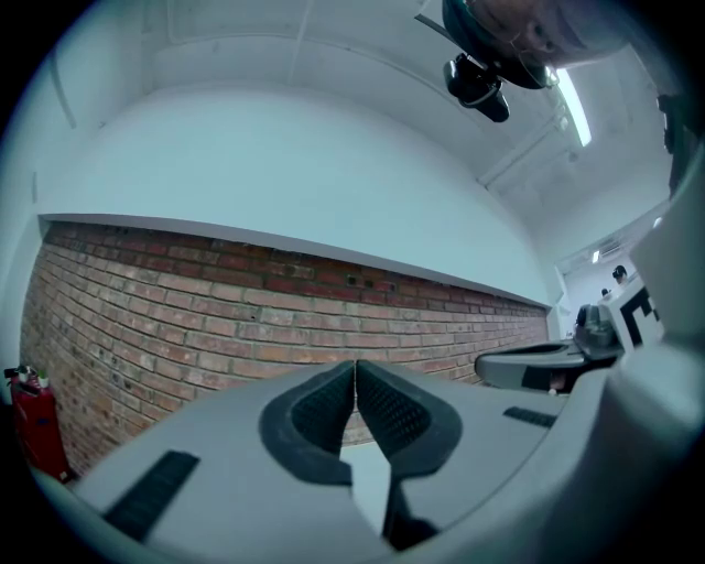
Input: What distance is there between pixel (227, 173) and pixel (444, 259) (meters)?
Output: Somewhere around 0.94 meters.
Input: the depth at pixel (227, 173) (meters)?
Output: It's roughly 0.45 meters from the lens.
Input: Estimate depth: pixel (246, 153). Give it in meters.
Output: Approximately 0.51 meters.
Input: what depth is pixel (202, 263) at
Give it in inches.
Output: 18 inches or so.
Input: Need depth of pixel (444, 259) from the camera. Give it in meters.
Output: Approximately 0.69 meters.
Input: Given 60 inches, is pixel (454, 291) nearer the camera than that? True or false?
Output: True
